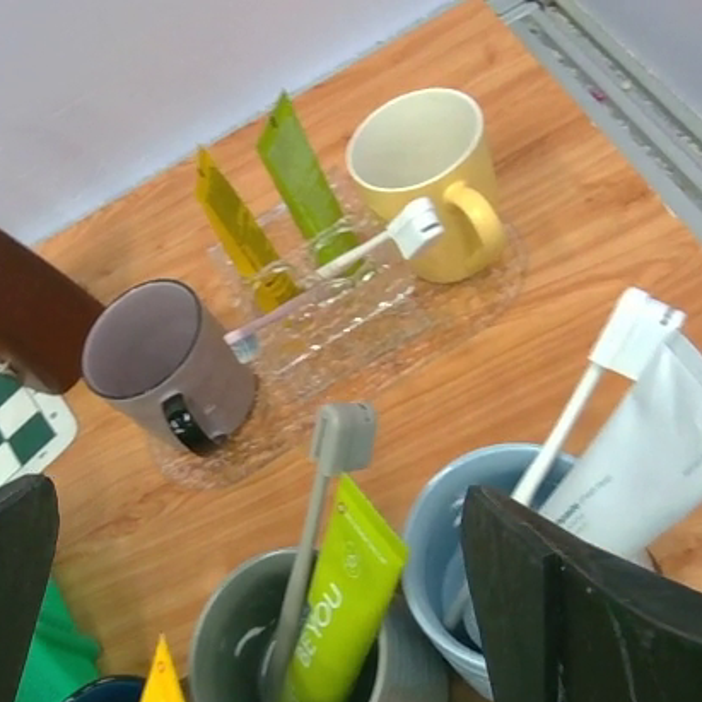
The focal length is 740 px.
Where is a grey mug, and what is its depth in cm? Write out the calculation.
Position in the image: (144, 333)
Endpoints: (108, 308), (236, 426)
Size in pixels = sqrt((236 - 108)^2 + (426 - 308)^2) = 174 px
Physical size: about 11.5 cm
Depth = focal length * physical size / size in pixels = 740 * 11.5 / 174 = 48.9 cm
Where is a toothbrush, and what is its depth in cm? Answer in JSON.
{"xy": [641, 325], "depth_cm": 24.5}
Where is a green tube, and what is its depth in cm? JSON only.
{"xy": [364, 550], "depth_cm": 27.3}
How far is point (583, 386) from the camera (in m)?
0.268
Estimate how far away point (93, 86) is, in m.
0.643
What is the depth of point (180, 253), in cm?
62.6
